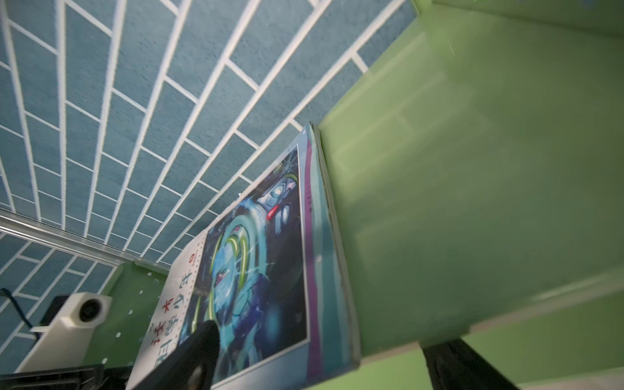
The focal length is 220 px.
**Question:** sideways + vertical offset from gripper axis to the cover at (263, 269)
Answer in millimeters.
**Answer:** 38 millimetres left and 22 millimetres down

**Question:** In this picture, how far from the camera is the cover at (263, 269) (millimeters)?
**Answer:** approx. 156 millimetres

